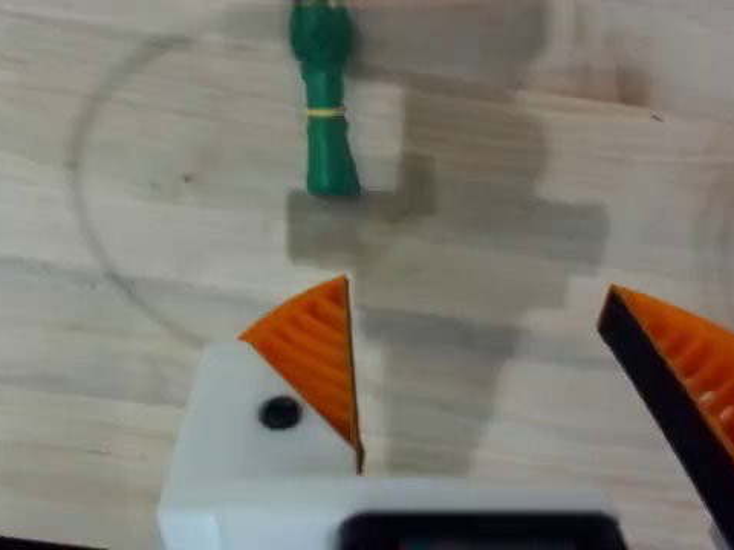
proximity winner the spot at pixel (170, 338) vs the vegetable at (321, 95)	the vegetable at (321, 95)
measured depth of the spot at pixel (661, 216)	33.3 cm
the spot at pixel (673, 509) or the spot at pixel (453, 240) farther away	the spot at pixel (673, 509)
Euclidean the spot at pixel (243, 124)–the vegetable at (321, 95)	5.4 cm
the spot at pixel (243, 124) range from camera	31.7 cm
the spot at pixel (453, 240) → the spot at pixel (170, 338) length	19.1 cm
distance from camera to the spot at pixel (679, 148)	32.1 cm
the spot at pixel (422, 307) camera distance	35.1 cm
